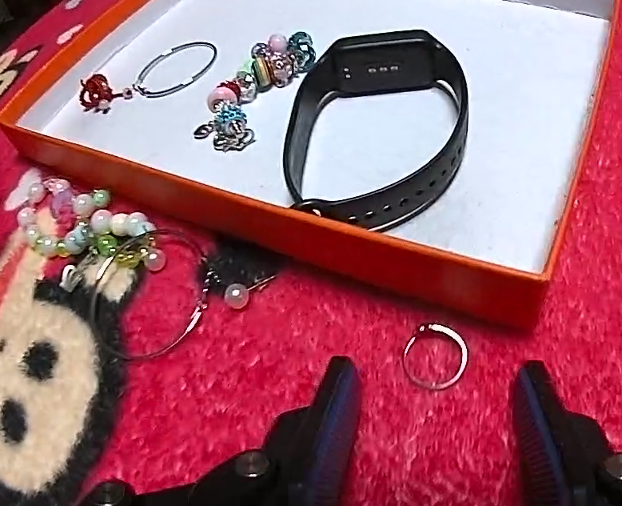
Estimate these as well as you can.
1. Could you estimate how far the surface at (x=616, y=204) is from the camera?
Approximately 14.0 cm.
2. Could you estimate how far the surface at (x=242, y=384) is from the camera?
Approximately 14.0 cm.
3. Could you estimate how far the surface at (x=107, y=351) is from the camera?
Approximately 15.9 cm.
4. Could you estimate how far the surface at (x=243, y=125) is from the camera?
Approximately 19.8 cm.
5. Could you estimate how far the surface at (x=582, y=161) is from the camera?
Approximately 11.5 cm.
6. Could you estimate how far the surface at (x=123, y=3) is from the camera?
Approximately 29.2 cm.
